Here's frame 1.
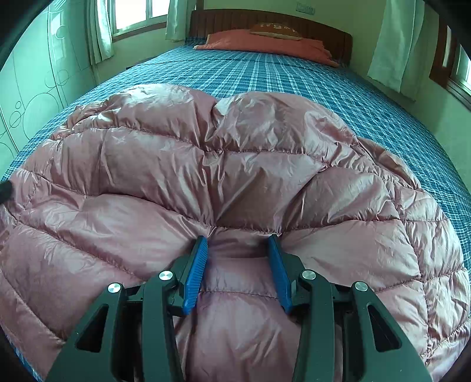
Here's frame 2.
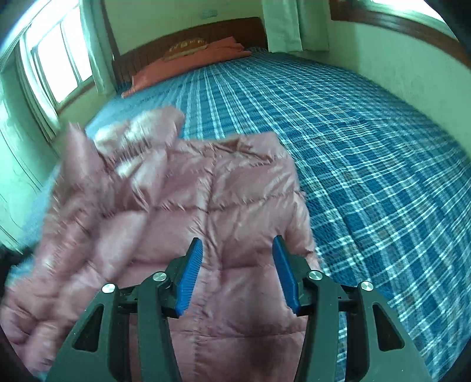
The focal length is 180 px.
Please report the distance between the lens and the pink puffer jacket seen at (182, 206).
179 millimeters
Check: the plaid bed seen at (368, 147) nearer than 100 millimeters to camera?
no
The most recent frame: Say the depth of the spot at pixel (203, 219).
165 millimeters
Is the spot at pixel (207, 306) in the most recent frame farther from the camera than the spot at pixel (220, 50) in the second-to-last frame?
no
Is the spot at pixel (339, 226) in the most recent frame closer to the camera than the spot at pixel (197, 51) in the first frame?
yes
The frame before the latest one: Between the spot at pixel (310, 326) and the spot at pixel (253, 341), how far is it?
40 millimeters
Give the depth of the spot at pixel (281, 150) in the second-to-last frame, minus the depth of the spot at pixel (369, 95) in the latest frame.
-214 millimeters
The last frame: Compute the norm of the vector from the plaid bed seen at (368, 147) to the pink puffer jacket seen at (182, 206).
291 millimeters
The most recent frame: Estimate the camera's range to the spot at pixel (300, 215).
154 millimeters
